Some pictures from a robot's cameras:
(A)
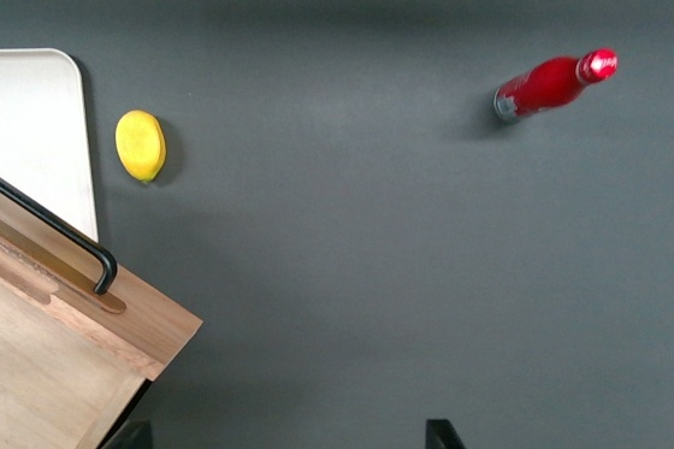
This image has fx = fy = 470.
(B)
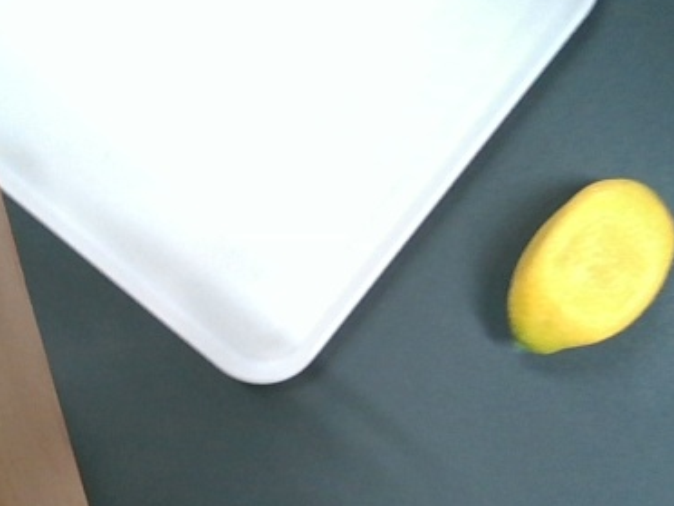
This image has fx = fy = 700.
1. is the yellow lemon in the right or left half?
Right
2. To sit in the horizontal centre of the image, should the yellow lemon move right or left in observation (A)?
Right
